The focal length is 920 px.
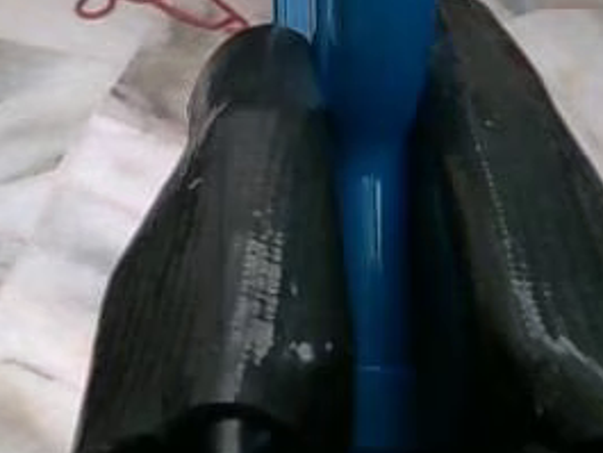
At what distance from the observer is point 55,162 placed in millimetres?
1119

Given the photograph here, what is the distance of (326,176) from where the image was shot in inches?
2.63

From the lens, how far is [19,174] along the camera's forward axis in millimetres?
1103

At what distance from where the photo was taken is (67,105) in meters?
1.18

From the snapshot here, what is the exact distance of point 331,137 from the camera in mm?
73

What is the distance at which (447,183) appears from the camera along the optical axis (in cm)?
6.8

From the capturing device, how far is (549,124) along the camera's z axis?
74 mm

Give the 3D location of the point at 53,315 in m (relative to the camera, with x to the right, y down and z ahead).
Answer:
(-0.263, 0.093, 0.979)

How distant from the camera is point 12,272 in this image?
1012mm

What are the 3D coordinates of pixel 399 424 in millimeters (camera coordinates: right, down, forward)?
(7, 15, 74)

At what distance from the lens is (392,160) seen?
75 mm
